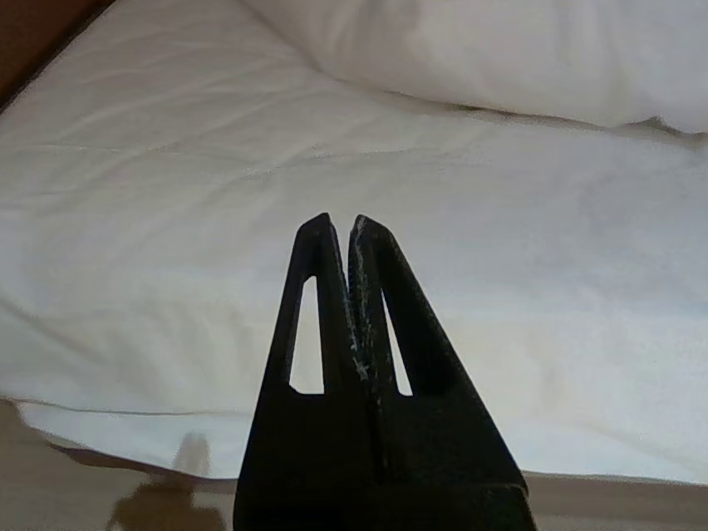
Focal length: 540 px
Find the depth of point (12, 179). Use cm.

52.0 centimeters

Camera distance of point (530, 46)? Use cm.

55.5 centimeters

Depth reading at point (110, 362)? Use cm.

54.1 centimeters

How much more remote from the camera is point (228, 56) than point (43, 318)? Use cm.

23.8 centimeters

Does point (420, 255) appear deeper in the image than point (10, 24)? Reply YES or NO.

NO

